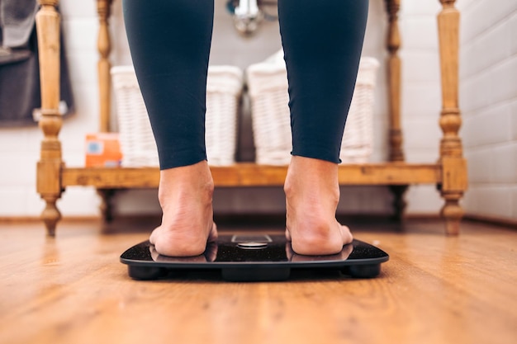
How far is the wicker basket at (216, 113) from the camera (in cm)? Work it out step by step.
Edges: (112, 86), (242, 86)
Real span: about 37.0 cm
Apparent span = 242 - 112 = 130 px
Focal length: about 430 px
Depth = focal length * real span / apparent span = 430 * 37.0 / 130 = 122.4 cm
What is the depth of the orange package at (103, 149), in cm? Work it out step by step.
Edges: (85, 149), (121, 149)
Real span: about 11.0 cm
Apparent span = 121 - 85 = 36 px
Depth = focal length * real span / apparent span = 430 * 11.0 / 36 = 131.4 cm
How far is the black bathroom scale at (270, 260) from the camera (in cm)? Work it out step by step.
Edges: (120, 257), (388, 257)
Real span: about 38.1 cm
Apparent span = 388 - 120 = 268 px
Depth = focal length * real span / apparent span = 430 * 38.1 / 268 = 61.1 cm
